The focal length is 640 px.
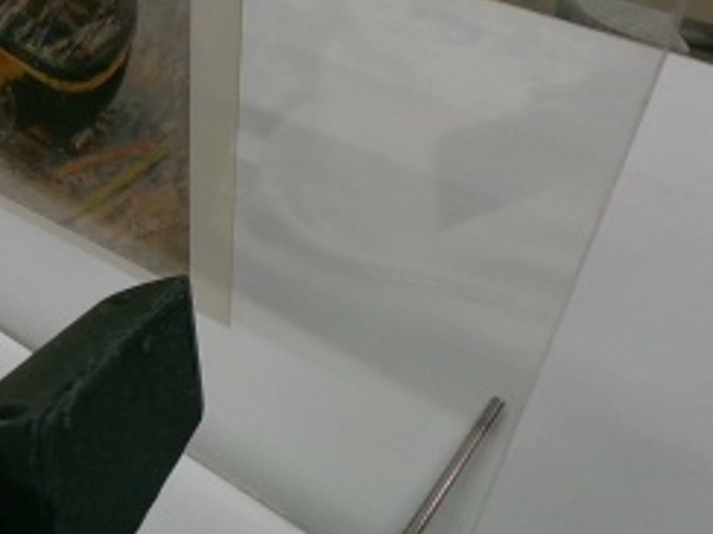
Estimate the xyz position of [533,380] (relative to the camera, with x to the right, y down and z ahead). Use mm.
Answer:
(61, 39, 215)

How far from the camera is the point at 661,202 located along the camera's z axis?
293 mm

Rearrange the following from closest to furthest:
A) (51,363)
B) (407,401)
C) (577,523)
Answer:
(51,363) → (577,523) → (407,401)

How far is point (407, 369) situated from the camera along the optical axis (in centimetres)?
21.8

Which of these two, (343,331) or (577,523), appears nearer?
(577,523)

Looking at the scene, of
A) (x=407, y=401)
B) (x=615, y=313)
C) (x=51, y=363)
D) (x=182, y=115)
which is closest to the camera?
(x=51, y=363)

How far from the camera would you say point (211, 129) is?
0.471ft

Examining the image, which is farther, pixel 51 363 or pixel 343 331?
pixel 343 331

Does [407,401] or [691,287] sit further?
[691,287]

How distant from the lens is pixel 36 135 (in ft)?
0.572

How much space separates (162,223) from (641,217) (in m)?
0.219

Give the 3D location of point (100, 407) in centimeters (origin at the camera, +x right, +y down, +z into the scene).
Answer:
(-2.7, 1.5, 7.1)

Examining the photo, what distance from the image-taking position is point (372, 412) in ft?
0.670

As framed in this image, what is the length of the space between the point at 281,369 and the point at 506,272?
0.326 ft

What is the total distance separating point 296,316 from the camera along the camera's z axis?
23.3 centimetres

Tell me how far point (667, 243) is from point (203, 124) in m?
0.216

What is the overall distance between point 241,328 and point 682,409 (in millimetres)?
156

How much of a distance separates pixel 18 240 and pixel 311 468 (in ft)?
0.494

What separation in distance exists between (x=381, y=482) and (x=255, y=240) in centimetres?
11.6

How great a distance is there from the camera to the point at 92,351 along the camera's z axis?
7.5 cm

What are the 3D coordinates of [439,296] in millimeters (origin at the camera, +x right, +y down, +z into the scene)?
(32, 11, 243)

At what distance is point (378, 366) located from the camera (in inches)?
8.59

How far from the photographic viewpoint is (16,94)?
0.172 m
